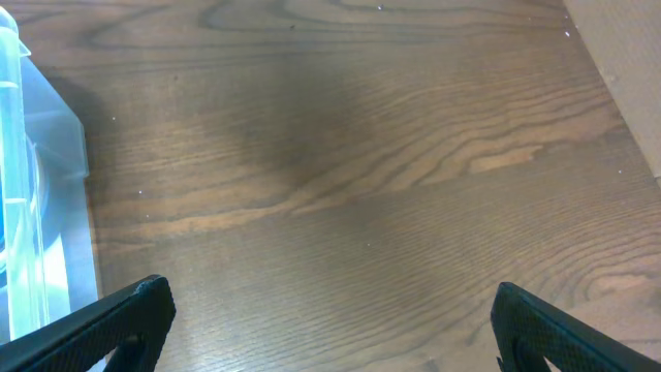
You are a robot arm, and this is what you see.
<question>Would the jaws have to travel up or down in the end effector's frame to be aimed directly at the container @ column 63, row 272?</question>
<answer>down</answer>
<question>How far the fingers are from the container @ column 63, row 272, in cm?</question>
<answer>32.3</answer>
